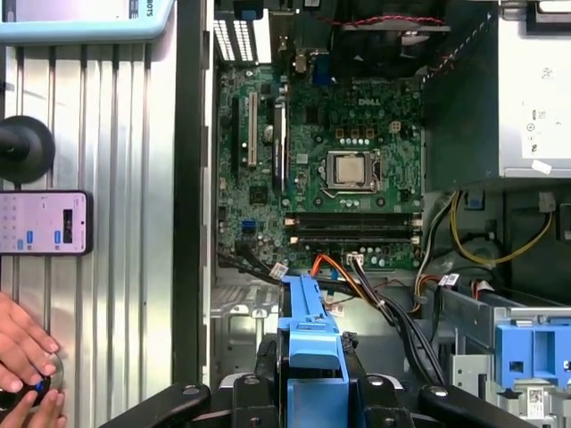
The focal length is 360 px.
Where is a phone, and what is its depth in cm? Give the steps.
Location: (45, 222)
Opposite edges: (46, 190), (46, 255)
Span in pixels = 255 - 190 = 65 px
True span: about 7.9 cm
Depth = focal length * true span / span in pixels = 360 * 7.9 / 65 = 43.8 cm
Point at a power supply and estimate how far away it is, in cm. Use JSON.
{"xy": [525, 88], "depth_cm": 28.5}
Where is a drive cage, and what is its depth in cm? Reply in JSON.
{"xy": [525, 352], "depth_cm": 27.0}
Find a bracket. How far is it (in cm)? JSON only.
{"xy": [308, 342], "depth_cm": 13.2}
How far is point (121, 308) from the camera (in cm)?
43.6
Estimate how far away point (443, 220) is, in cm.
42.8
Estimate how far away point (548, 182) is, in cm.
30.9
